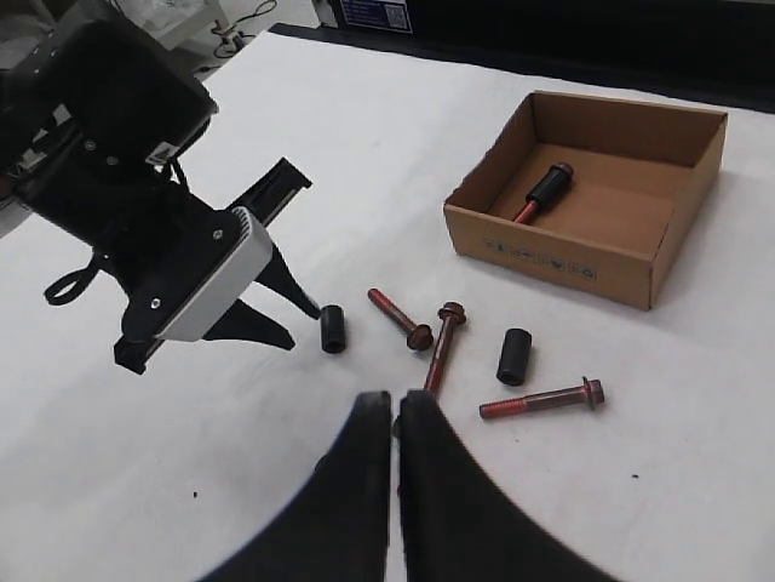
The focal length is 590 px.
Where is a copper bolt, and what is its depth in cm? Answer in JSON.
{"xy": [587, 394], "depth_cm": 35.1}
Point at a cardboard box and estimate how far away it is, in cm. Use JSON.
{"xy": [644, 160], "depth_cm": 48.1}
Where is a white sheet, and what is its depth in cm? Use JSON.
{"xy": [109, 449], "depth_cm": 43.9}
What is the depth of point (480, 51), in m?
0.68
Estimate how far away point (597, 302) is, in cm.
40.7
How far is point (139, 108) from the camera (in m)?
0.26
